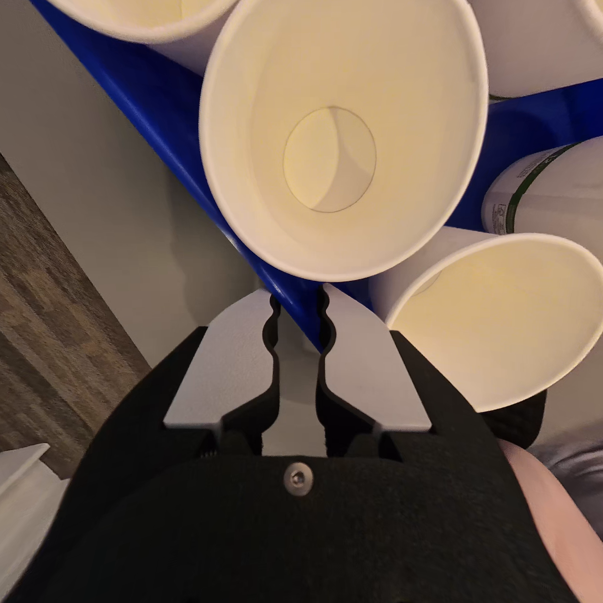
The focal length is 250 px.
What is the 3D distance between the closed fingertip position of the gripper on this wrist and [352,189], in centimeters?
7.1

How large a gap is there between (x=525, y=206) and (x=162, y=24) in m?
0.196

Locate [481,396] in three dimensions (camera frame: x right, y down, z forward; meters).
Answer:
(0.090, 0.048, 0.126)

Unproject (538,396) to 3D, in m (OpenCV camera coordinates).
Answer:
(0.221, 0.088, 0.236)

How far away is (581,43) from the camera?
8.4 centimetres

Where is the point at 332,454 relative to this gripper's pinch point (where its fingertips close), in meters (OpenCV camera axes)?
(0.037, 0.188, 0.153)

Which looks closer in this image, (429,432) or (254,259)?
(429,432)

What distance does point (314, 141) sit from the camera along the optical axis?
15.0cm

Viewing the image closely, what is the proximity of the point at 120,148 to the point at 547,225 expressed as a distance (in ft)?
0.887

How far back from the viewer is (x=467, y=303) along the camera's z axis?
5.95 inches

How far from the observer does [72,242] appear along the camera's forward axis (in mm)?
217

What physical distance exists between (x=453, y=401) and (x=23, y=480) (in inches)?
101.03

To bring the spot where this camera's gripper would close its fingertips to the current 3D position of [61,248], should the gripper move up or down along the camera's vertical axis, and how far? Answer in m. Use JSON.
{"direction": "up", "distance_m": 0.200}

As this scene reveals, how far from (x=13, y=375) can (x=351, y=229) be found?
2.013 meters

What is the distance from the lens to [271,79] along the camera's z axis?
9.8cm

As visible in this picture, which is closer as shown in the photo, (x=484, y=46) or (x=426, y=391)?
(x=426, y=391)

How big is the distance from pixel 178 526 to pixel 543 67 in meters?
0.183

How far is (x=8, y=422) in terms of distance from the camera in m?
1.520

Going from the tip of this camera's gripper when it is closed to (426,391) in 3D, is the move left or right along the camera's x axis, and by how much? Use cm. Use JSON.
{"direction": "right", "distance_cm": 3.6}

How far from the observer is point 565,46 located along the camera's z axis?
3.45 inches

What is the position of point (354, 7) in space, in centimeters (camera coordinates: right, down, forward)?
(1.7, -9.4, 8.1)

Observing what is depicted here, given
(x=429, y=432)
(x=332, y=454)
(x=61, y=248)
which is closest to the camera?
(x=429, y=432)

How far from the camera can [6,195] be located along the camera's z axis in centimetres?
91.9

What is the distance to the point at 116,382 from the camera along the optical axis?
1.306 m

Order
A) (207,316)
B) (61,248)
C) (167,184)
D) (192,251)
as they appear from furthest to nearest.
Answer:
(61,248)
(207,316)
(192,251)
(167,184)

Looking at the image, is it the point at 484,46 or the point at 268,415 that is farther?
the point at 484,46

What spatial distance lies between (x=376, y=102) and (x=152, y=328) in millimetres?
256
